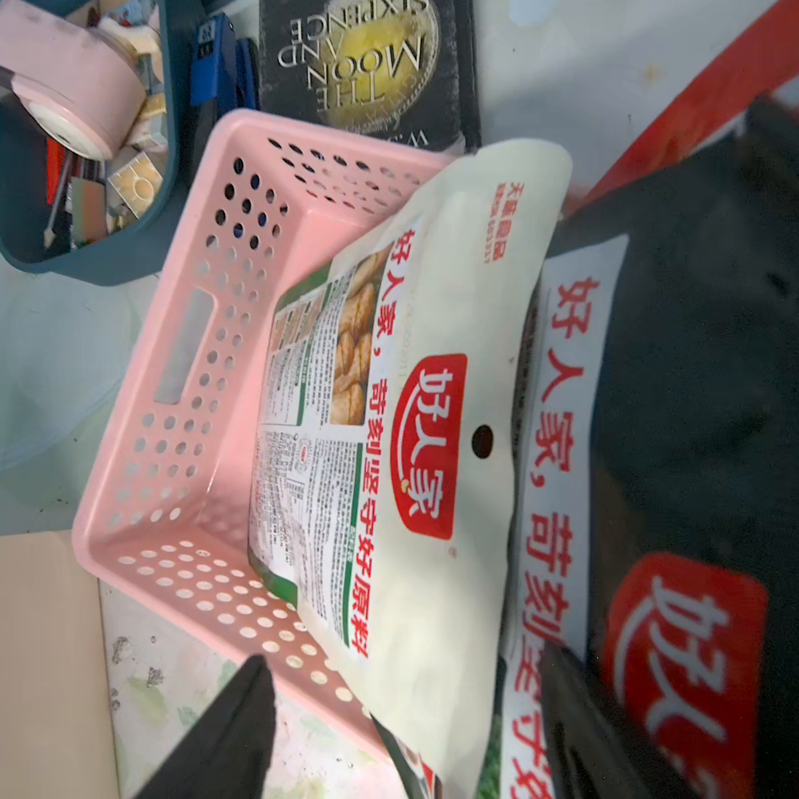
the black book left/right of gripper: left
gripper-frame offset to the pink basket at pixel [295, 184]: left by 7.0 cm, up by 8.2 cm, forward by 26.3 cm
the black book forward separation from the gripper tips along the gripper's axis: 30.3 cm
